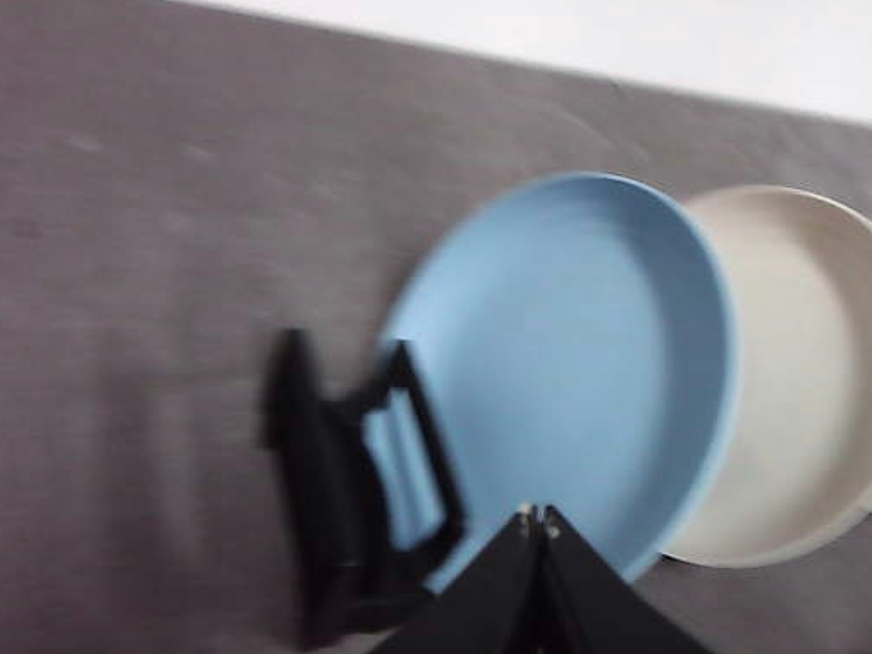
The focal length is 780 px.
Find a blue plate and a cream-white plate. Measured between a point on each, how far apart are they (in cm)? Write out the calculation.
Blue plate: pixel (568, 365), depth: about 36.9 cm
Cream-white plate: pixel (821, 374), depth: about 40.0 cm
Gap across the image: about 13.0 cm
Depth gap = 40.0 - 36.9 = 3.1 cm
Distance = sqrt(gap across the image^2 + depth gap^2) = sqrt(13.0^2 + 3.1^2) = 13.4 cm
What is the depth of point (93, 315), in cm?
41.1
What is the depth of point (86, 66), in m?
0.538
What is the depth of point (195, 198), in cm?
49.4
